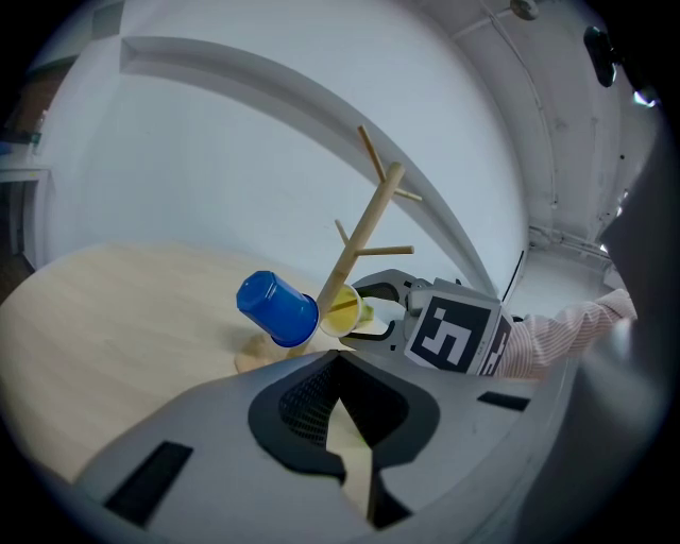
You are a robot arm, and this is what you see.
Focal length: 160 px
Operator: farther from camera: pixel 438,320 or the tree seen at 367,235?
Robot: I'd go with the tree seen at 367,235.
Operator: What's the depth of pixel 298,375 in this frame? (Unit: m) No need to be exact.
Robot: It's about 0.07 meters away.
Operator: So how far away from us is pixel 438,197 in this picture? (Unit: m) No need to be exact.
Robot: It's roughly 0.79 meters from the lens.
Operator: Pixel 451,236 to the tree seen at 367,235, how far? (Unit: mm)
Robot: Roughly 1261 millimeters in a straight line.
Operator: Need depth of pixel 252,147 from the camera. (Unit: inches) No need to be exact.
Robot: Approximately 21 inches.
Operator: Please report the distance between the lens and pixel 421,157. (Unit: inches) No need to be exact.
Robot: Pixel 421,157 sits about 26 inches away.
